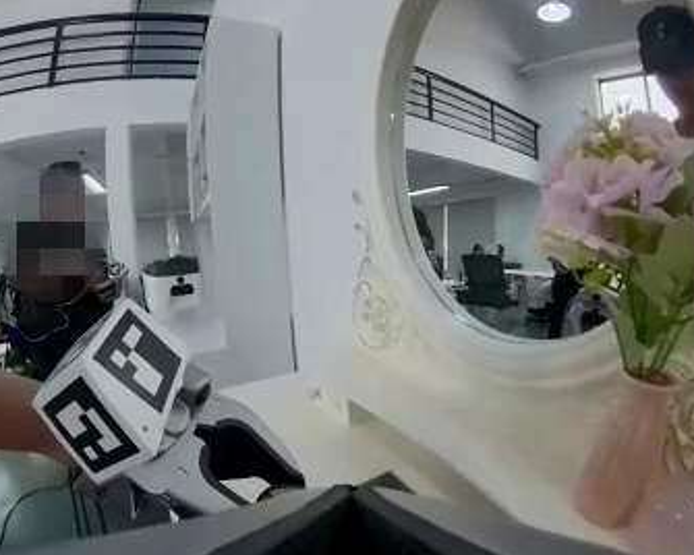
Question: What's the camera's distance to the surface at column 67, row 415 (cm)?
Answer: 13.3 cm.

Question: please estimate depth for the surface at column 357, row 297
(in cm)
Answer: 62.8 cm.

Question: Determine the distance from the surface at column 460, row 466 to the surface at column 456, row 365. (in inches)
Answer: 6.2 in.

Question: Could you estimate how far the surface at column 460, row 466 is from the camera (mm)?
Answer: 266 mm.

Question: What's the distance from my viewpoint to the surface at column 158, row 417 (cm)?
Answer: 15.5 cm.

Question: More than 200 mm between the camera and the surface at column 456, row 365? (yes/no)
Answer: Yes.

